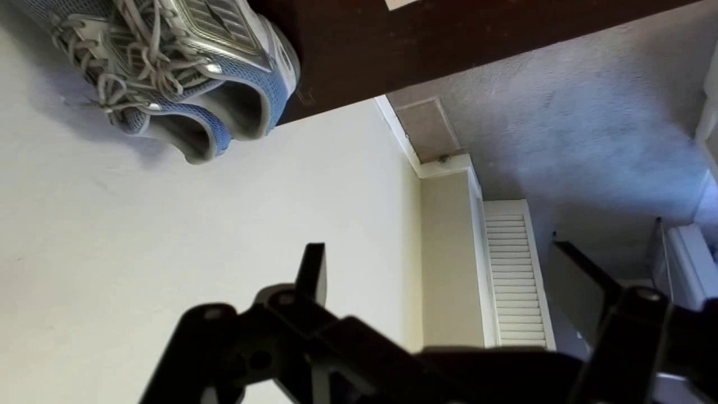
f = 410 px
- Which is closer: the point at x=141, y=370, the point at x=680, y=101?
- The point at x=141, y=370.
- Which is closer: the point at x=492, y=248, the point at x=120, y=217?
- The point at x=120, y=217.
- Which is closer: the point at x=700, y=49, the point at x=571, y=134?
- The point at x=700, y=49.
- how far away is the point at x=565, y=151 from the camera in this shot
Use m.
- 1.80 m.
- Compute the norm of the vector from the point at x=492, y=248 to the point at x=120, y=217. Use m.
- 1.83 m.
